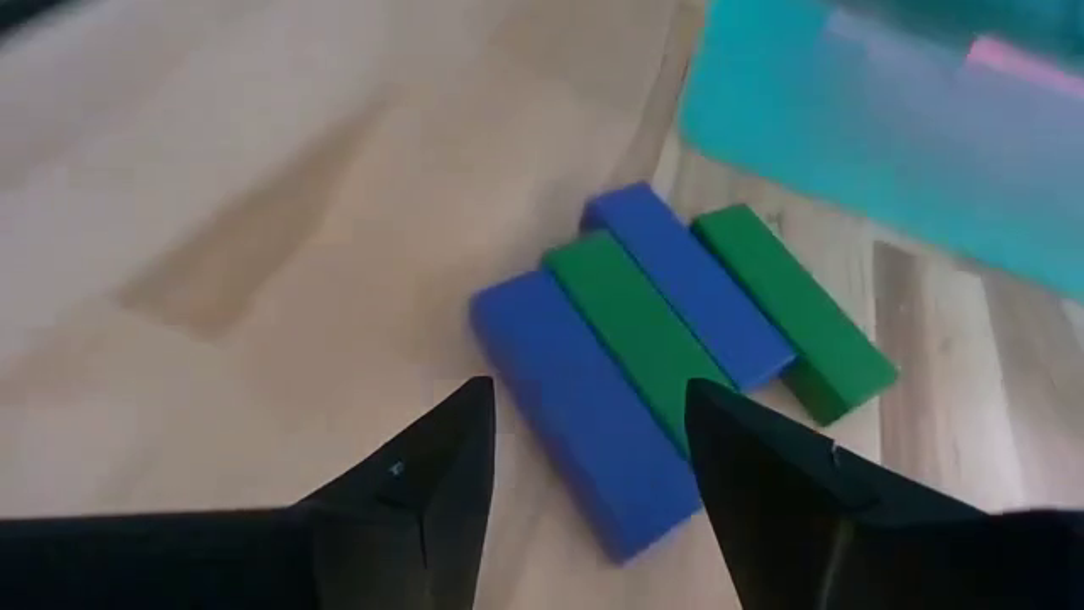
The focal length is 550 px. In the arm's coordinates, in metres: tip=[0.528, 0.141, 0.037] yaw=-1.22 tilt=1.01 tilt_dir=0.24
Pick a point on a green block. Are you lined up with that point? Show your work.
Green block: at (840, 371)
Going straight down, the gripper lands at: (578, 450)
Offset right in the image: about 0.077 m
Offset up in the image: about 0.028 m
Image right, in the arm's axes = (cos(yaw), sin(yaw)) = (cos(-1.22), sin(-1.22)) = (0.344, -0.939)
Image up, in the arm's axes = (-sin(yaw), cos(yaw)) = (0.939, 0.344)
Move = offset right * image right + offset up * image up = 0.077 * (0.344, -0.939) + 0.028 * (0.939, 0.344) = (0.053, -0.063) m
Target = tip + move = (0.528, 0.141) + (0.053, -0.063) = (0.581, 0.078) m
Distance to move = sqrt(0.053^2 + (-0.063)^2) = 0.082 m
Lined up (within 0.02 m)? 0.082 >= 0.02, so no
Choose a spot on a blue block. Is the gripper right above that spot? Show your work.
Blue block: at (622, 466)
Going straight down, the gripper lands at: (578, 450)
Offset right in the image: about 0.011 m
Offset up in the image: about -0.003 m
Image right, in the arm's axes = (cos(yaw), sin(yaw)) = (cos(-1.22), sin(-1.22)) = (0.344, -0.939)
Image up, in the arm's axes = (-sin(yaw), cos(yaw)) = (0.939, 0.344)
Move = offset right * image right + offset up * image up = 0.011 * (0.344, -0.939) + (-0.003) * (0.939, 0.344) = (0.001, -0.011) m
Target = tip + move = (0.528, 0.141) + (0.001, -0.011) = (0.529, 0.130) m
Distance to move = sqrt(0.001^2 + (-0.011)^2) = 0.011 m
Lined up (within 0.02 m)? 0.011 < 0.02, so yes
